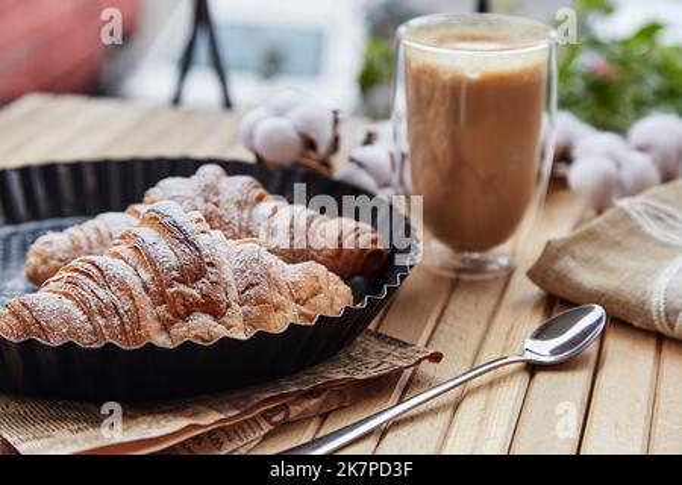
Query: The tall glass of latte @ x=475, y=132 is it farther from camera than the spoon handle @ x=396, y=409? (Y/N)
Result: Y
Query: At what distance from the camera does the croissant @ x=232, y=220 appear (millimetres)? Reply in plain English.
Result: About 700 mm from the camera.
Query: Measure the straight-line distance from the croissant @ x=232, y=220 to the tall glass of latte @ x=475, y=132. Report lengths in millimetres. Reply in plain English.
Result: Somewhere around 118 mm.
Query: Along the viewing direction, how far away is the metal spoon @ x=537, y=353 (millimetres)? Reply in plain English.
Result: 660 mm, roughly.
